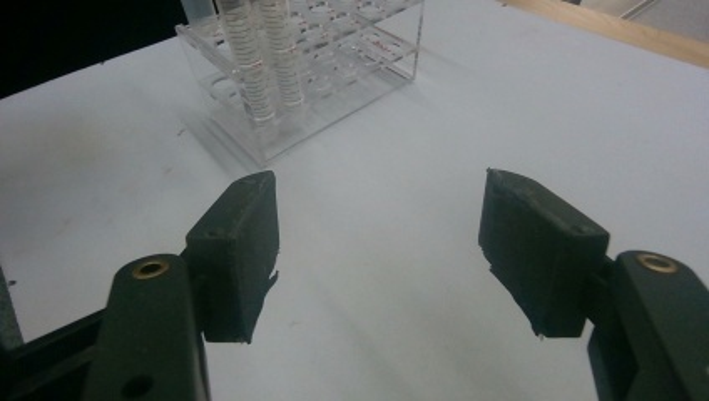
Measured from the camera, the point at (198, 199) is twenty-four centimetres away.
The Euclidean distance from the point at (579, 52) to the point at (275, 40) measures twenty-eight centimetres.
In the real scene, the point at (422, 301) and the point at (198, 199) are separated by fifteen centimetres, point to point.
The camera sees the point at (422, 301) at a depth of nineteen centimetres.
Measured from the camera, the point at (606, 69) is thirty-one centimetres away.
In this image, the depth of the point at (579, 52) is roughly thirty-three centimetres.
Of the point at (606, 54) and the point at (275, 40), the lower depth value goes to the point at (275, 40).
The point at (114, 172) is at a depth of twenty-six centimetres.
